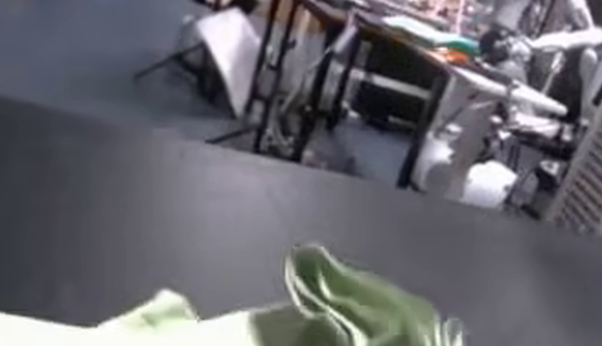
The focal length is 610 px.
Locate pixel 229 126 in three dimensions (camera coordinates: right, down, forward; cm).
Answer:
(-34.6, -22.7, 316.4)

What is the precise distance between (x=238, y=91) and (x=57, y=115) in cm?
280.1

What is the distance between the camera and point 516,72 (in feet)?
8.621

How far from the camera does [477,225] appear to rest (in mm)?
633

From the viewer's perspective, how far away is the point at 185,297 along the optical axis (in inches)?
14.97

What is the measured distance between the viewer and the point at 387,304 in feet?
0.832

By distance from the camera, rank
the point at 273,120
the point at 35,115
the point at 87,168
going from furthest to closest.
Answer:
the point at 273,120, the point at 35,115, the point at 87,168

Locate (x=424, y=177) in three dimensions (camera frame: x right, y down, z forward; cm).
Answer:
(61.7, 2.3, 297.2)

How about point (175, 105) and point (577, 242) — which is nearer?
point (577, 242)

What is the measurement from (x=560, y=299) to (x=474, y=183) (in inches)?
94.72

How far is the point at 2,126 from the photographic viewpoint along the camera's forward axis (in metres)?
0.522

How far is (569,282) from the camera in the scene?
568mm

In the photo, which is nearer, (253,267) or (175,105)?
(253,267)

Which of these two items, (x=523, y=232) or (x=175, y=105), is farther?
(x=175, y=105)

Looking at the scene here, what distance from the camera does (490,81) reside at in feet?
5.408

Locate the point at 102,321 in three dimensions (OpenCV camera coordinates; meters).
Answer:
(-0.107, 0.082, 0.342)

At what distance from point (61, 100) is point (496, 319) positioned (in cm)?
264.5

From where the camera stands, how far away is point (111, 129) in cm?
57.6

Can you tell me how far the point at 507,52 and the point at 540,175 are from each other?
1.000 m

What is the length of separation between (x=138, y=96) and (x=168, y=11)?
222.4 cm

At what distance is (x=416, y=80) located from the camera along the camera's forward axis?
4.084 m

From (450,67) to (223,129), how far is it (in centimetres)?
160.7

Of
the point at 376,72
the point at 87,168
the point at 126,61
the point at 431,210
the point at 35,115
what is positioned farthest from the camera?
the point at 376,72
